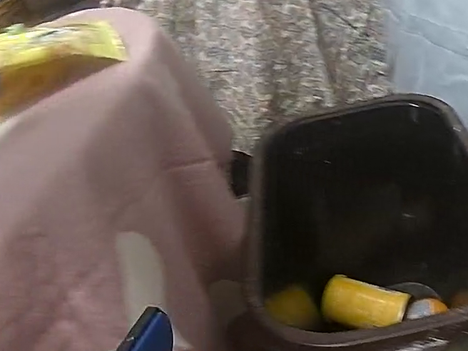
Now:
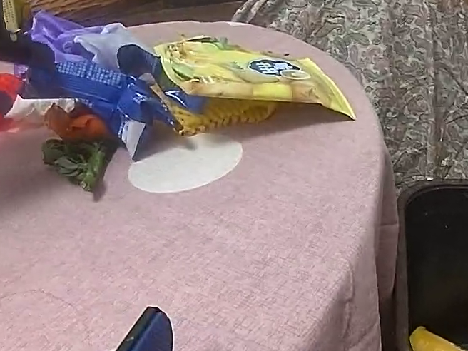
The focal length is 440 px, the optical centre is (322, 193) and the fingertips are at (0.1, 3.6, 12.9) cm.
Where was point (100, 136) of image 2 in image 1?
out of view
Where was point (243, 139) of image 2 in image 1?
[25, 109]
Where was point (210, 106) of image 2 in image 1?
out of view
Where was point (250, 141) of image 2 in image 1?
[30, 109]
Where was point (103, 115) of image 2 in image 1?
out of view
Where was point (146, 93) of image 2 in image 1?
out of view
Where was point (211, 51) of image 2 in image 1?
[4, 39]
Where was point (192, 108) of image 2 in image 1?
out of view
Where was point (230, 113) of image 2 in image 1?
[18, 90]
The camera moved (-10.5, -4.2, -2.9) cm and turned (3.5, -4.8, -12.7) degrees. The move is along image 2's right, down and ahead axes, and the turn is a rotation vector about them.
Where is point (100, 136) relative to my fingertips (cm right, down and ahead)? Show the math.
Same point in image 1: out of view, so can't triangulate
Depth ~ 25.6 cm
Right of the camera ~ -14.3 cm
Down from the camera ~ -3.6 cm
From the fingertips = (right, down, depth) - fingertips = (-14.3, -3.6, 25.6) - (0.1, 3.6, 12.9) = (-14.4, -7.2, 12.7) cm
Between the fingers? no
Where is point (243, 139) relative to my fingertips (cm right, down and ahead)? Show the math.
Same point in image 1: (25, 109)
Lens distortion: too large to triangulate
Depth ~ 27.5 cm
Right of the camera = (x - centre x) * depth / focal length = (243 - 322) * 27.5 / 440 = -4.9 cm
Down from the camera = (y - centre y) * depth / focal length = (139 - 193) * 27.5 / 440 = -3.4 cm
From the fingertips = (right, down, depth) - fingertips = (-4.9, -3.4, 27.5) - (0.1, 3.6, 12.9) = (-5.0, -7.0, 14.6) cm
Between the fingers? no
